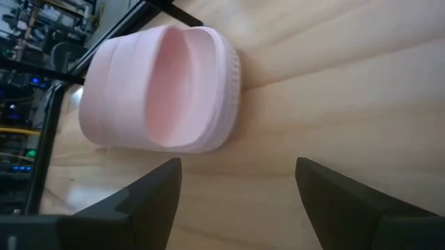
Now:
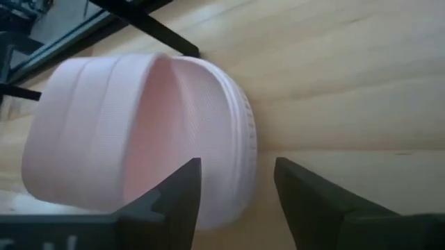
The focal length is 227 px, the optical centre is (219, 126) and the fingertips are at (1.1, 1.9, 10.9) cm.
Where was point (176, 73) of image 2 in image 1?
[186, 42]
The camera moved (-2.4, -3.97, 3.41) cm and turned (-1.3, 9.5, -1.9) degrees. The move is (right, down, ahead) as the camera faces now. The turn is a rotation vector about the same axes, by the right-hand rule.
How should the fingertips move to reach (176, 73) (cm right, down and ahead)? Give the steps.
In image 1: (186, 42)
Lens distortion: small
With the camera's turn undone = (186, 42) rotated by (1.3, -9.5, 1.9) degrees = (149, 31)
Shift in y = 31 - 73 = -42 px
Pixels from centre = 31 - 126 = -95 px
Depth = (focal length * move down - pixels from centre * move ahead) / shift = (227 * (-3.97) - (-95) * 3.41) / (-42) = (-901.19 - (-323.95)) / (-42) = -577.24 / (-42) = 13.7 cm
Right of the camera = (x - centre x) * depth / focal length = (176 - 219) * 13.7 / 227 = -2.6 cm
Down from the camera = (y - centre y) * depth / focal length = (73 - 126) * 13.7 / 227 = -3.2 cm
From the fingertips = (right, down, depth) - fingertips = (-2.6, -3.2, 13.7) - (1.1, 1.9, 10.9) = (-3.7, -5.1, 2.8) cm
Is that point where the fingertips would close? no
